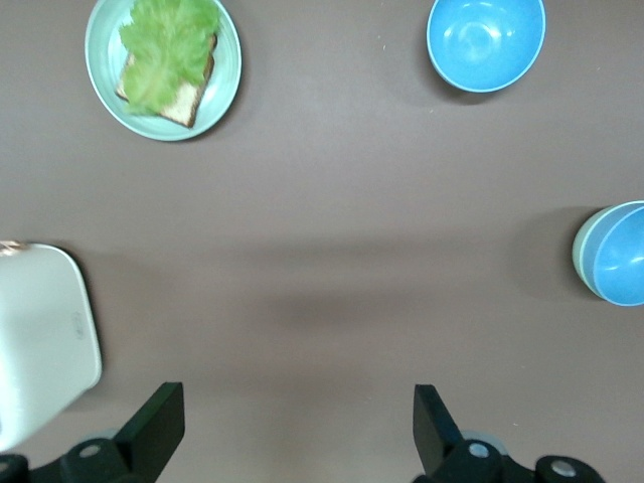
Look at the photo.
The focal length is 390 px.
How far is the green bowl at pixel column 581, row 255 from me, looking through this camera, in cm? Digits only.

49.2

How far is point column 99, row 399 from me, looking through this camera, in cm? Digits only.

61.9

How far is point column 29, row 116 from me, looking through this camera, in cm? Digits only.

53.0

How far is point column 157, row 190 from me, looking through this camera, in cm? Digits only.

54.2

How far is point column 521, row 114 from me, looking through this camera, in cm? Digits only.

50.2

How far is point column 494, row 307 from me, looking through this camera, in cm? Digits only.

55.8

